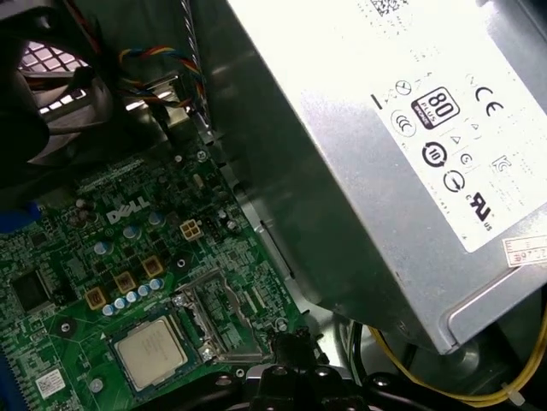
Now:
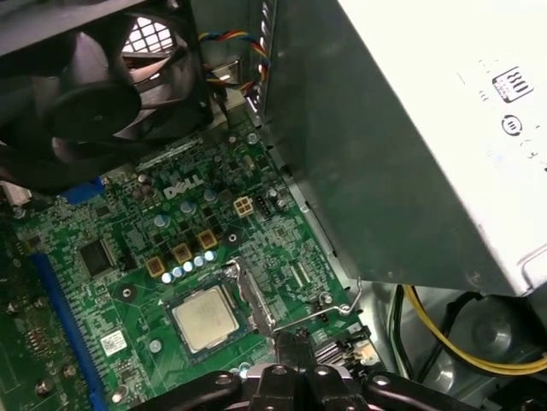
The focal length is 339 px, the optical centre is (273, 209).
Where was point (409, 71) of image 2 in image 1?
[317, 95]
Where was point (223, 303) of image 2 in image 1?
[170, 335]
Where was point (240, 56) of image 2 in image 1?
[179, 72]
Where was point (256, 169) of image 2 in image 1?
[206, 189]
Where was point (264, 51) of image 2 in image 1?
[196, 68]
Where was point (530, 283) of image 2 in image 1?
[455, 339]
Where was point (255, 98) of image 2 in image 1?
[204, 113]
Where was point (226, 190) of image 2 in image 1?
[172, 213]
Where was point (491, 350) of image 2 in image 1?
[459, 370]
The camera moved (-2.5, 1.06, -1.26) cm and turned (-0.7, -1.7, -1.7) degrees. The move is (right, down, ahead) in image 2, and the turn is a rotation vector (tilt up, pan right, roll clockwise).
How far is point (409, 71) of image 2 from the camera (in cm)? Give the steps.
Match in image 1: (317, 95)
Lens distortion: small
Corrected for the turn = (317, 95) rotated by (0.7, 1.7, 1.7) degrees = (331, 91)
Shift in x = 331 - 409 = -78 px
Pixels from centre = 331 - 273 = 58 px
Depth = (focal length × move right - pixels from centre × move ahead) / shift = (339 × (-2.5) - 58 × (-1.26)) / (-78) = (-847.5 - (-73.08)) / (-78) = -774.42 / (-78) = 9.9 cm
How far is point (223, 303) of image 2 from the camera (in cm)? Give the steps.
Match in image 1: (170, 335)
Lens distortion: small
Corrected for the turn = (170, 335) rotated by (0.7, 1.7, 1.7) degrees = (178, 326)
Shift in x = 178 - 223 = -45 px
Pixels from centre = 178 - 273 = -95 px
Depth = (focal length × move right - pixels from centre × move ahead) / shift = (339 × (-2.5) - (-95) × (-1.26)) / (-45) = (-847.5 - 119.7) / (-45) = -967.2 / (-45) = 21.5 cm
